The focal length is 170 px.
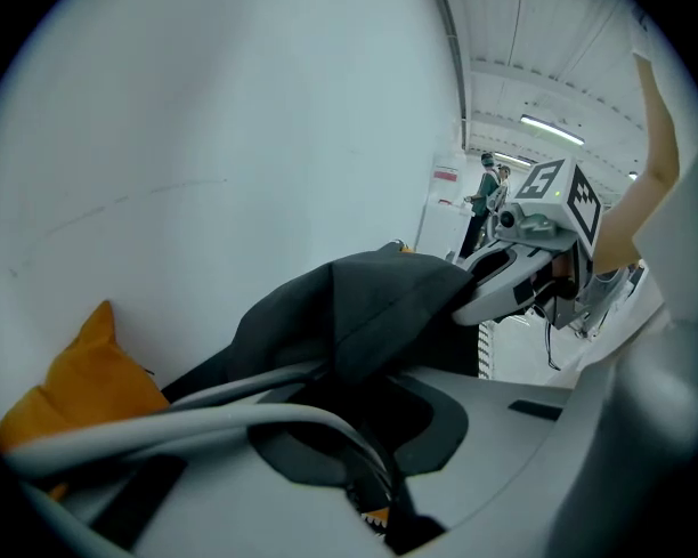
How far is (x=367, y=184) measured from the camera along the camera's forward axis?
0.52 metres

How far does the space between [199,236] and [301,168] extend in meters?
0.23

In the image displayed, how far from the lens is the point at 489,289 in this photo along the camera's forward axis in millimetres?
112

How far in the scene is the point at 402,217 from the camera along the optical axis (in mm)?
909

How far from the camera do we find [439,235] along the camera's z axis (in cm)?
137.4

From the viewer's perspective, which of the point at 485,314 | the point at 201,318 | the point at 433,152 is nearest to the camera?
the point at 485,314

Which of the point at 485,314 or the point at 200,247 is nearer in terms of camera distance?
the point at 485,314

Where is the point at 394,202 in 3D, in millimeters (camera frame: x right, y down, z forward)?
(213, -360, 753)

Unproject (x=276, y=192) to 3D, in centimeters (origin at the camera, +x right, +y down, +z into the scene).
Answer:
(-13.4, -16.0, 28.2)

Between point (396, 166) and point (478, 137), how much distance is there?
215.02 inches

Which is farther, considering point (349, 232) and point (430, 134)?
point (430, 134)

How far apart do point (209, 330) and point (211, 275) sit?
0.10 meters

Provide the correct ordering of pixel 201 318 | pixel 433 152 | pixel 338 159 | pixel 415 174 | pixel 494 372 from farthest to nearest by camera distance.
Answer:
1. pixel 433 152
2. pixel 415 174
3. pixel 494 372
4. pixel 338 159
5. pixel 201 318

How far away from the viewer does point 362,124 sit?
15.07 inches

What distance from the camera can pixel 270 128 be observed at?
0.22 metres

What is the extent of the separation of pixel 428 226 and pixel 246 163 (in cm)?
146.0

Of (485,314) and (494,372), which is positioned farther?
(494,372)

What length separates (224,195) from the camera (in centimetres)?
20.9

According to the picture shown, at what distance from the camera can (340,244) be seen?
51.4 cm

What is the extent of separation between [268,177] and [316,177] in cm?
12.1

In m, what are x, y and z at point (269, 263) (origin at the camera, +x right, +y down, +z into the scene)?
(-0.160, -0.032, 0.328)

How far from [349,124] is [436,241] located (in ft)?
4.31

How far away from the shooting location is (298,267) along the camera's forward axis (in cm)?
40.1
